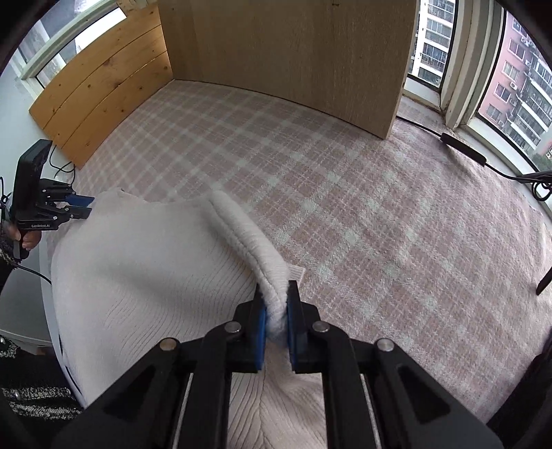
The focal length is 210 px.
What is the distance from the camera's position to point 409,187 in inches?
6.89

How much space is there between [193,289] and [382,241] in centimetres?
16.0

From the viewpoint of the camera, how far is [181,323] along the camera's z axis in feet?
0.485

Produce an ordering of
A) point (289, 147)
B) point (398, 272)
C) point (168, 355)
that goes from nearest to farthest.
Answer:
point (168, 355) → point (398, 272) → point (289, 147)

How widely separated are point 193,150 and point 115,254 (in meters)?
0.164

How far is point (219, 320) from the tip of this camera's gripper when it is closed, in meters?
0.055

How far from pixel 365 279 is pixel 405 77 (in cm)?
19.0

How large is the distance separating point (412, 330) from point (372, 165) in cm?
15.8

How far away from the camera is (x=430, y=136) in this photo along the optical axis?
0.190 meters

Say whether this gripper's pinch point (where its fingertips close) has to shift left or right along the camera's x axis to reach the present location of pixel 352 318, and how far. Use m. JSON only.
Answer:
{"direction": "right", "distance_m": 0.058}

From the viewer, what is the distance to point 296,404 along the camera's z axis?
0.118 m

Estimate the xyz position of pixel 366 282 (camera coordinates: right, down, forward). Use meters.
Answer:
(0.072, 0.041, 0.154)

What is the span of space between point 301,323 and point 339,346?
22 millimetres

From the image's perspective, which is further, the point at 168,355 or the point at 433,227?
the point at 433,227

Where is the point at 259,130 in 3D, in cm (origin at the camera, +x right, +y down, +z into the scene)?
(-2.0, -12.5, 24.2)

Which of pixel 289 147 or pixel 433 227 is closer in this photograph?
pixel 433 227

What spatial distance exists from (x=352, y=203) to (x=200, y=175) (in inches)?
6.68

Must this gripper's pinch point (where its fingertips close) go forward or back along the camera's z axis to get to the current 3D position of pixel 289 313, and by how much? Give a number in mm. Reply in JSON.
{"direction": "back", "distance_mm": 36}

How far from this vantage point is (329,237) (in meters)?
0.174

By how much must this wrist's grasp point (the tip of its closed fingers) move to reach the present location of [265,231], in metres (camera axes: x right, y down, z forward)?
(-0.010, -0.036, 0.058)

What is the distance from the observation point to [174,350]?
0.209 feet

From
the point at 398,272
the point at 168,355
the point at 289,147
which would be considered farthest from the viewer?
the point at 289,147

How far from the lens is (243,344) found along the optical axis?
0.072m

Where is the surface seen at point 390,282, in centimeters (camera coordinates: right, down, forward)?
(9.2, 4.1, 14.9)

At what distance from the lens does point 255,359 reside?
0.213 feet

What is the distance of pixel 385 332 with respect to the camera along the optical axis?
136 mm
